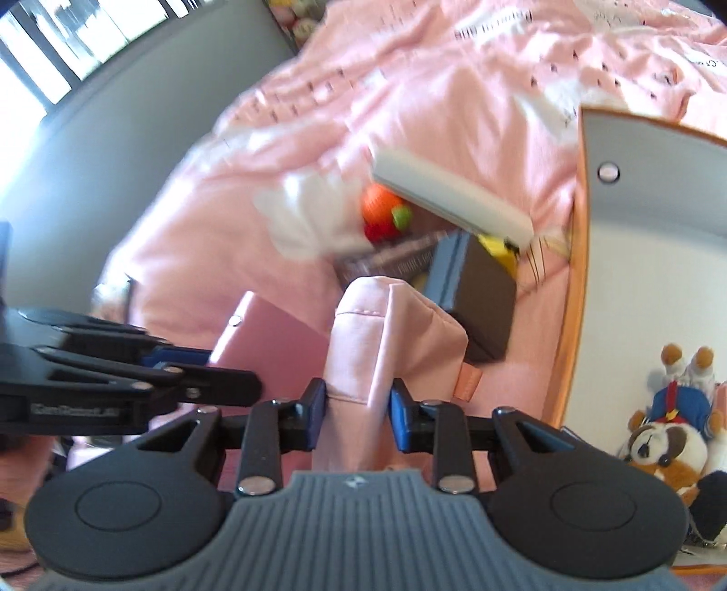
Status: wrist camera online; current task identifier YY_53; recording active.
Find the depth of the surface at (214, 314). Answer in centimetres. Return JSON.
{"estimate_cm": 25.6}
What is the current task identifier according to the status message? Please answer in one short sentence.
The current task identifier is YY_53.
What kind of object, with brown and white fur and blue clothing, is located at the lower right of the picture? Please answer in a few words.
A plush toy
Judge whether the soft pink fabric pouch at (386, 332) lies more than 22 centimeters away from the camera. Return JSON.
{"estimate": false}
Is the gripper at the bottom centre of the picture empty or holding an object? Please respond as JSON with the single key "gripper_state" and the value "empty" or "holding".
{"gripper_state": "holding"}
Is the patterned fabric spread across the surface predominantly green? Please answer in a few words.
No, it is not.
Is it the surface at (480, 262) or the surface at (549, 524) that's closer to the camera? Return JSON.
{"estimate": "surface at (549, 524)"}
